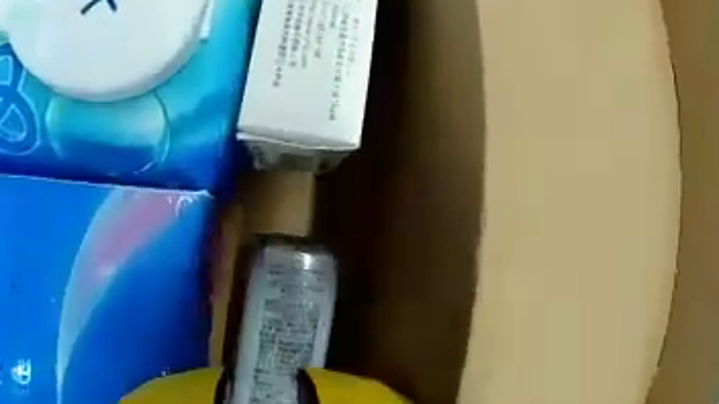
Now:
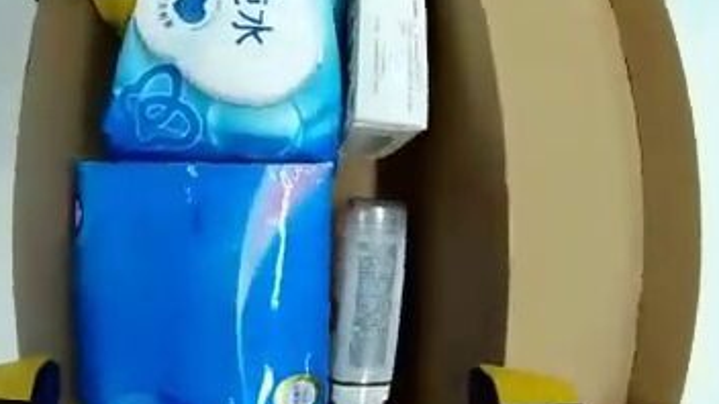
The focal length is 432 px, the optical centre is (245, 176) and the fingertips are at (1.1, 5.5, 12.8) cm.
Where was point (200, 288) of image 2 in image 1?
[22, 342]
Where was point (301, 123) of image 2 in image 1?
[167, 128]
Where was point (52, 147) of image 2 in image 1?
out of view
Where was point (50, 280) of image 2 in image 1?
out of view
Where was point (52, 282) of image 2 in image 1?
out of view
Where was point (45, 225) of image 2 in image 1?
out of view
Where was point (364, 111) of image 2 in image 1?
[254, 113]
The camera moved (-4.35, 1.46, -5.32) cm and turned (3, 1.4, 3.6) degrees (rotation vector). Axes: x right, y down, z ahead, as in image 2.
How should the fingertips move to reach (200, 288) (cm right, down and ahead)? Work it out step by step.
Same point in image 1: (22, 342)
Lens distortion: too large to triangulate
Depth by eye ≈ 14.6 cm
Right of the camera = (x − centre x) × depth ÷ focal length = (200 − 245) × 14.6 ÷ 432 = -1.5 cm
Down from the camera = (y − centre y) × depth ÷ focal length = (288 − 176) × 14.6 ÷ 432 = 3.8 cm
From the fingertips = (right, down, depth) − fingertips = (-1.5, 3.8, 14.6) − (1.1, 5.5, 12.8) = (-2.6, -1.7, 1.8) cm
Would the fingertips close on that exact spot? no
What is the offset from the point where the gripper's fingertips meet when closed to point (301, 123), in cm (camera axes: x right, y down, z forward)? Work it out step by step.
Same point in image 1: (167, 128)
Lens distortion: small
With the camera's turn undone = (167, 128) rotated by (-3, -1.4, -3.6) degrees = (154, 156)
Parallax in x = 154 − 301 = -147 px
Pixels from centre = 154 − 245 = -91 px
Depth = (focal length × move right − pixels from centre × move ahead) ÷ parallax = (432 × (-4.35) − (-91) × (-5.32)) ÷ (-147) = (-1879.2 − 484.12) ÷ (-147) = -2363.32 ÷ (-147) = 16.1 cm
Right of the camera = (x − centre x) × depth ÷ focal length = (301 − 245) × 16.1 ÷ 432 = 2.1 cm
Down from the camera = (y − centre y) × depth ÷ focal length = (123 − 176) × 16.1 ÷ 432 = -2.0 cm
From the fingertips = (right, down, depth) − fingertips = (2.1, -2.0, 16.1) − (1.1, 5.5, 12.8) = (1.0, -7.5, 3.3) cm
Would the fingertips close on that exact spot? no
